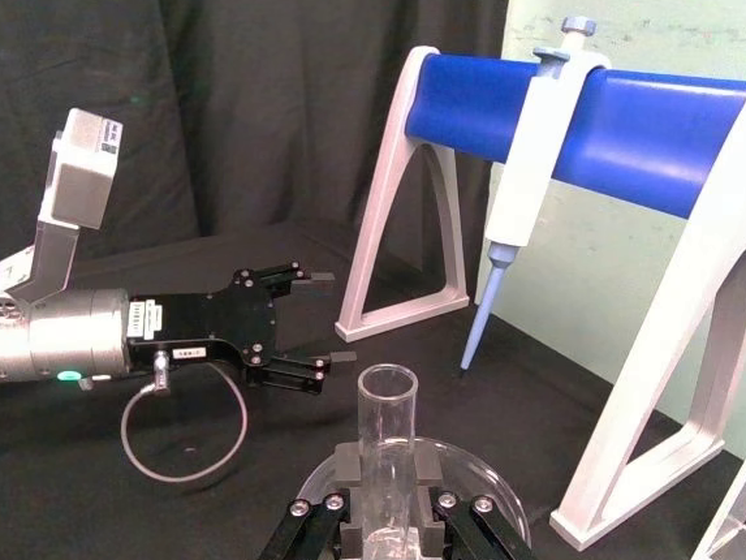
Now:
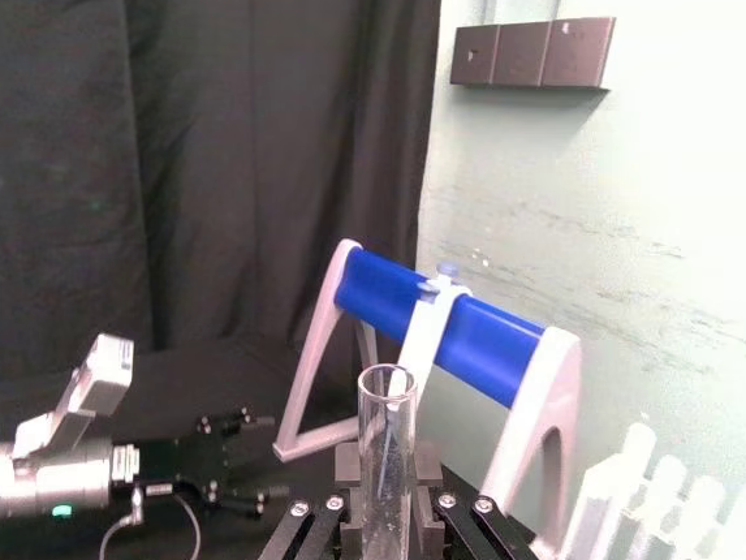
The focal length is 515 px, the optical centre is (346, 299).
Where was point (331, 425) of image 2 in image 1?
[403, 303]
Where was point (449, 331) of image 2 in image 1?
[577, 126]
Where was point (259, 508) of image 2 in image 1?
[318, 375]
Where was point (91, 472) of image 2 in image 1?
[99, 326]
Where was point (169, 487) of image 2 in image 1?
[203, 352]
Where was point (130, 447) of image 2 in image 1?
[151, 302]
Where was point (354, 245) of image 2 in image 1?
[429, 52]
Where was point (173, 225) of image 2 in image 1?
[208, 84]
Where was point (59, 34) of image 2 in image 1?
out of view
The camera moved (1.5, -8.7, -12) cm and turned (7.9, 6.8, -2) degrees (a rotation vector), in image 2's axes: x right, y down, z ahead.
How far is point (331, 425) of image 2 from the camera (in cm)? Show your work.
Match in image 1: (403, 303)
Lens distortion: small
With the camera's turn undone = (403, 303) rotated by (-7.9, -6.8, 2) degrees = (340, 375)
Parallax in y = 375 - 425 = -50 px
Pixels from centre = 375 - 299 = 76 px
Depth = (focal length * move down - pixels from centre * move ahead) / parallax = (515 * (-8.7) - 76 * (-12)) / (-50) = (-4480.5 - (-912)) / (-50) = -3568.5 / (-50) = 71.4 cm
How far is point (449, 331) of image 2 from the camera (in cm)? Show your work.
Match in image 1: (577, 126)
Lens distortion: small
With the camera's turn undone = (577, 126) rotated by (-7.9, -6.8, 2) degrees = (505, 214)
Parallax in y = 214 - 331 = -117 px
Pixels from centre = 214 - 299 = -85 px
Depth = (focal length * move down - pixels from centre * move ahead) / parallax = (515 * (-8.7) - (-85) * (-12)) / (-117) = (-4480.5 - 1020) / (-117) = -5500.5 / (-117) = 47.0 cm
